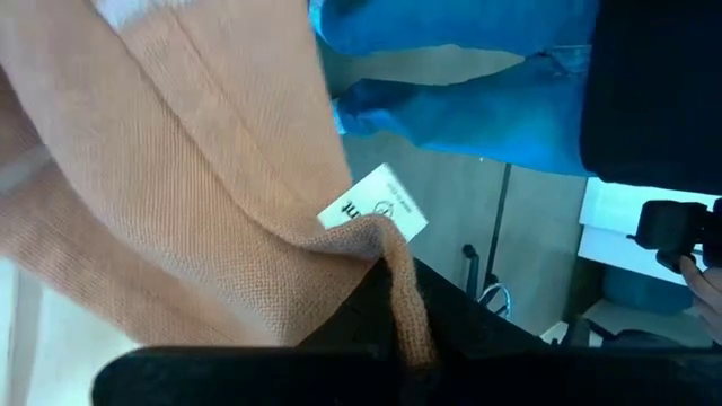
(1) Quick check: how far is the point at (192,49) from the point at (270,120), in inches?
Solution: about 1.4 in
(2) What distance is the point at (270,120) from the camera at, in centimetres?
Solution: about 13.9 cm
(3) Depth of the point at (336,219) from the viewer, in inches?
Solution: about 5.1 in
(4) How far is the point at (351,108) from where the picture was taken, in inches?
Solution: about 38.8 in
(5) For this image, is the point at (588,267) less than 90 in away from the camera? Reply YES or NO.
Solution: NO
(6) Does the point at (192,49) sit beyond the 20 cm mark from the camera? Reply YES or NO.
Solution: NO
